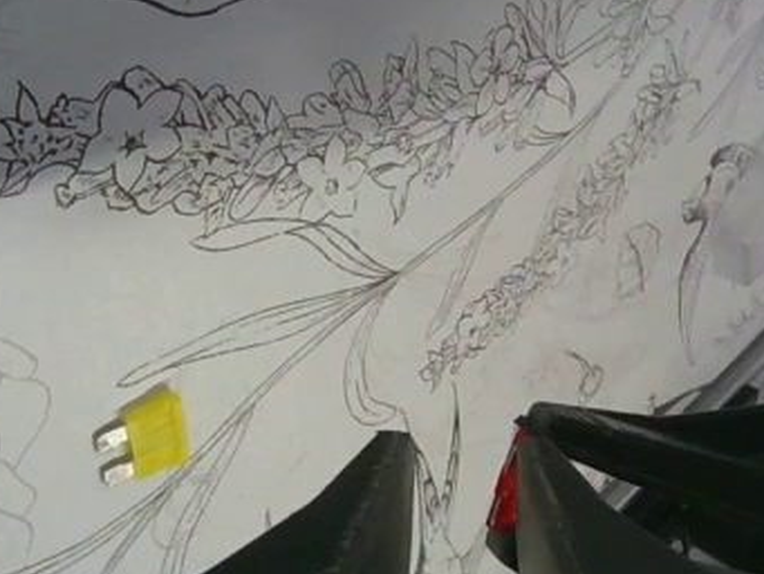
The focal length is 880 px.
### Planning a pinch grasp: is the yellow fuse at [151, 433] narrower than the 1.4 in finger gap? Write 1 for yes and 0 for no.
1

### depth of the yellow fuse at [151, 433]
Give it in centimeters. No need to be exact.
approximately 19 cm

